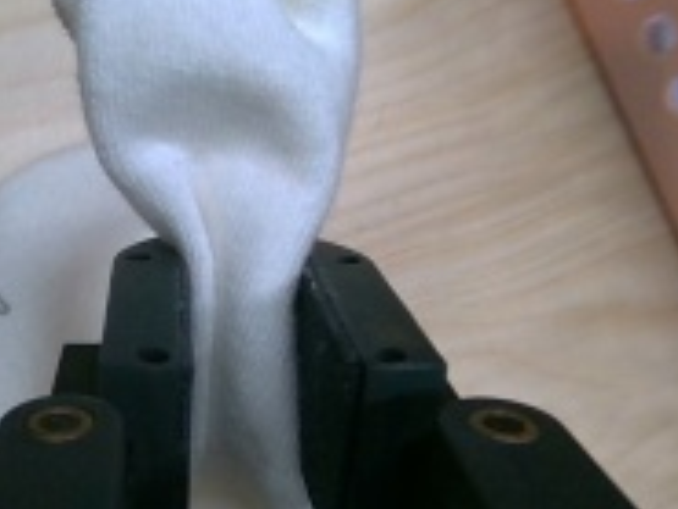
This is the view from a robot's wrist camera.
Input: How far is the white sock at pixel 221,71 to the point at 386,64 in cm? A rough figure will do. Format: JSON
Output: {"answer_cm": 11}
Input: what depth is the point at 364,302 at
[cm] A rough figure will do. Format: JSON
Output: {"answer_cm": 10}
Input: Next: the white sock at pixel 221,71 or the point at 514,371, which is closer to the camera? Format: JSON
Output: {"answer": "white sock at pixel 221,71"}
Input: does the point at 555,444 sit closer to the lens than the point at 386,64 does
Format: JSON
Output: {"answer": true}
